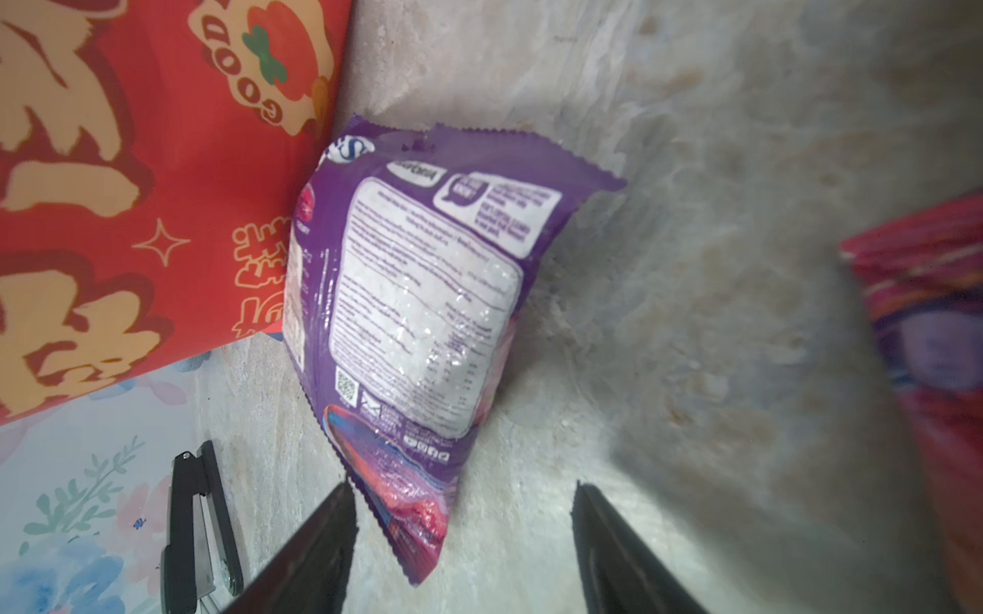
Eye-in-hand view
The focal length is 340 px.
Q: Relative to the gripper, how far over to the left or right is the purple packet seen at (415, 297)?
A: left: 1.2 cm
Q: How much reach is still needed along the approach axis to get level with the purple packet seen at (415, 297)?
A: 2.4 cm
Q: in gripper frame, up/down to the purple packet seen at (415, 297)?
A: up: 4.8 cm
